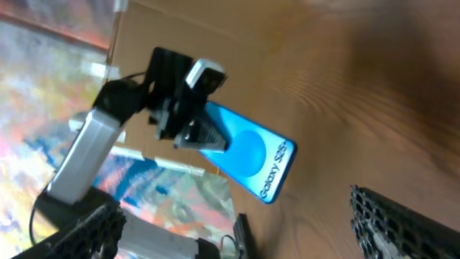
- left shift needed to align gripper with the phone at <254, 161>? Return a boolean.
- False
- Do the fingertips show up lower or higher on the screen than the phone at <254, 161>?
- Lower.
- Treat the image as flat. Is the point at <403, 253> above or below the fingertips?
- Below.
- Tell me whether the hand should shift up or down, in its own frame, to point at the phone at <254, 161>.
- Down.
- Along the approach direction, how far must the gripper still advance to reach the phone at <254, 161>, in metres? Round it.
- 0.15 m.
